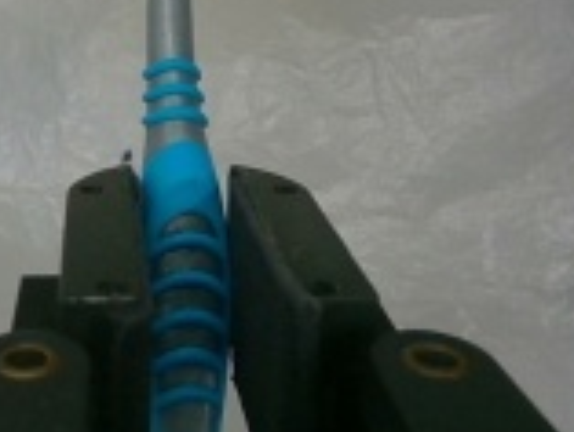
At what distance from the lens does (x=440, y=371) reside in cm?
7.1

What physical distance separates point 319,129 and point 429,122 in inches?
1.19

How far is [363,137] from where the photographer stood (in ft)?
0.72

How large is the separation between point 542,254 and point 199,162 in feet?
0.50

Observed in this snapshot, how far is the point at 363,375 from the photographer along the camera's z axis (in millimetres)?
72

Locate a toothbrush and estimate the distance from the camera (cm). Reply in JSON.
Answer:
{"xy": [177, 195], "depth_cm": 8.7}

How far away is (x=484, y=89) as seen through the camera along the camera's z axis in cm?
23.3

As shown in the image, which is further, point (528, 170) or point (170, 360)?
point (528, 170)

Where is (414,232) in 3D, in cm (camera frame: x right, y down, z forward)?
(3.1, 0.4, 21.5)

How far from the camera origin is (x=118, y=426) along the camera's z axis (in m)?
0.07

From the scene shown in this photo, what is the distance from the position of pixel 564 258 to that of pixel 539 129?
0.117 ft

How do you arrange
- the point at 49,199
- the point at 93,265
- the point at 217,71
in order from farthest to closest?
the point at 217,71
the point at 49,199
the point at 93,265

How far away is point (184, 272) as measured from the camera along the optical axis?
0.287 ft

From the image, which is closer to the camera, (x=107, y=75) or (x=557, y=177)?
(x=107, y=75)

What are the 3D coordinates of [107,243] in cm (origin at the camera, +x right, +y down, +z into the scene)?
(-1.8, 0.3, 7.9)

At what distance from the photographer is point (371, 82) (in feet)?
0.74

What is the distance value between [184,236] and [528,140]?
16.4 cm

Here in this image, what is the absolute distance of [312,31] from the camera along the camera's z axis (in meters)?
0.23
